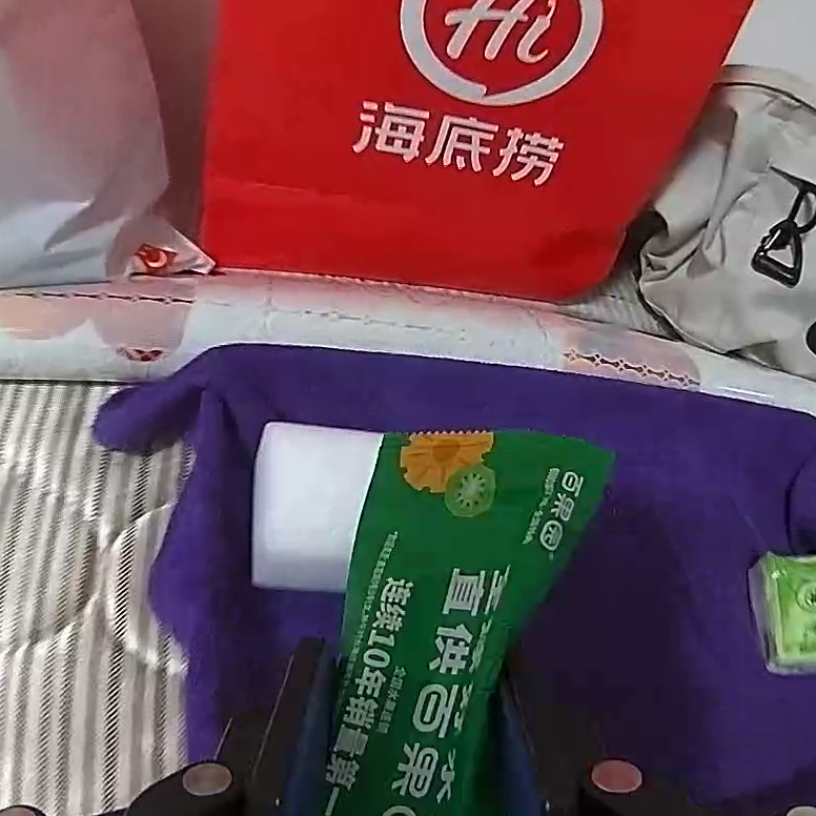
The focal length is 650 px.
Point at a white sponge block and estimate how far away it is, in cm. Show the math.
Location: (304, 514)
Edge pixels: (303, 591), (322, 426)
Size in pixels = √((322 − 303)² + (591 − 426)²) = 166 px
Real size ≈ 5.5 cm
Distance = focal length × real size ÷ size in pixels = 650 × 5.5 ÷ 166 = 21.5 cm
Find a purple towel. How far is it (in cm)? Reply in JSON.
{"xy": [672, 519], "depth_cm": 28.7}
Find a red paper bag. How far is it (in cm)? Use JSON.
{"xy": [472, 25], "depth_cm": 21.0}
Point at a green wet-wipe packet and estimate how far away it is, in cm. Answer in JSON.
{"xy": [451, 667], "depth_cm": 10.8}
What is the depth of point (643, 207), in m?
0.306
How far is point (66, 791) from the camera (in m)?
0.167
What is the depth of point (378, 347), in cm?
25.1
